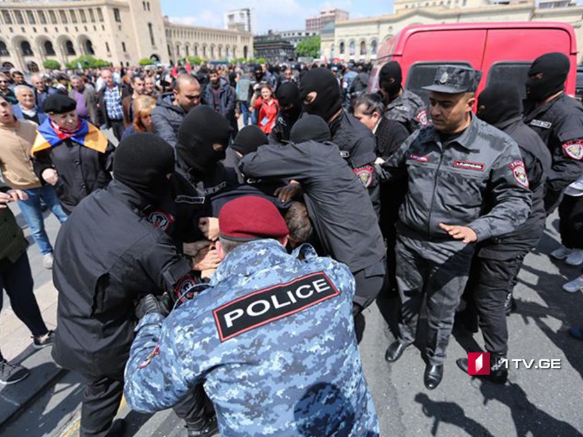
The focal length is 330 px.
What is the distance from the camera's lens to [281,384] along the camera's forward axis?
3.60 feet

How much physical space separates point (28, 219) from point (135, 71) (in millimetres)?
20281

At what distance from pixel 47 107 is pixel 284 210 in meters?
2.45

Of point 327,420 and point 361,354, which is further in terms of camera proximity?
point 361,354

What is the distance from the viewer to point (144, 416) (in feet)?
7.77

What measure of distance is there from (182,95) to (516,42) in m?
3.97

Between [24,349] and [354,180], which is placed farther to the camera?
[24,349]

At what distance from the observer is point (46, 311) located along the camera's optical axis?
131 inches

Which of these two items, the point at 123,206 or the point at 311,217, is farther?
the point at 311,217

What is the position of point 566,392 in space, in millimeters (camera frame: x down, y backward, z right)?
(1292, -2411, 2043)

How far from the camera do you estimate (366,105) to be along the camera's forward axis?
312 cm

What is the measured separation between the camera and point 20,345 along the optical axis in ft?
9.40

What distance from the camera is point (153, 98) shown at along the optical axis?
390cm

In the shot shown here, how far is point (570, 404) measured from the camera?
7.62ft

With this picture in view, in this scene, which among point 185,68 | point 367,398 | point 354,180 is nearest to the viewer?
point 367,398

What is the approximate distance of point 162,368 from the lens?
3.73ft

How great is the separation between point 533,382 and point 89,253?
317 centimetres

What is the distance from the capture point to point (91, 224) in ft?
5.07

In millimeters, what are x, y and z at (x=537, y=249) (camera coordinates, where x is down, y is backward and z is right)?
(414, -4379, 3312)

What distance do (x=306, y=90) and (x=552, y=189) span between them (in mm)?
2389

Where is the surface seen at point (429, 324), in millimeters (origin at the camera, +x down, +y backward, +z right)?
(829, -2543, 1075)

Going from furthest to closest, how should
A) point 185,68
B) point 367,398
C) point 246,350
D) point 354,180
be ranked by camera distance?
point 185,68
point 354,180
point 367,398
point 246,350

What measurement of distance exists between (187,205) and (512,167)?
1.99 meters
